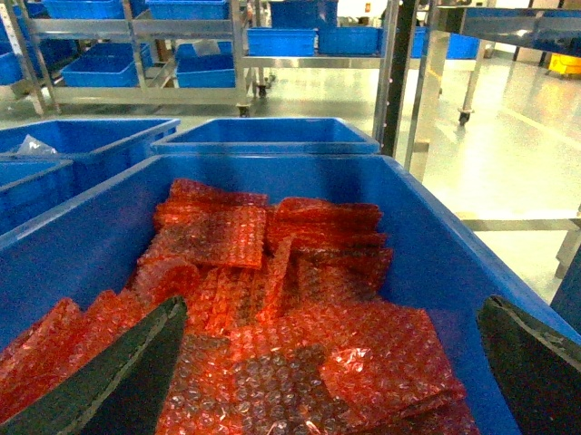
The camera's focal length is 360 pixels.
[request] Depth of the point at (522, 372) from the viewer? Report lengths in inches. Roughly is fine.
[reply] ~3 in
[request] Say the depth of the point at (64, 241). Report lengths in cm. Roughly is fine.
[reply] ~31 cm
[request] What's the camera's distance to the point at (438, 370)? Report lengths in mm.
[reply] ~234 mm
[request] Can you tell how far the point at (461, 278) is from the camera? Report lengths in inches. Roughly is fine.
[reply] ~10 in
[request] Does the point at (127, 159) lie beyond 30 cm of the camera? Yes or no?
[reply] yes
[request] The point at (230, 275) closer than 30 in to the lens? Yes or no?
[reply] yes
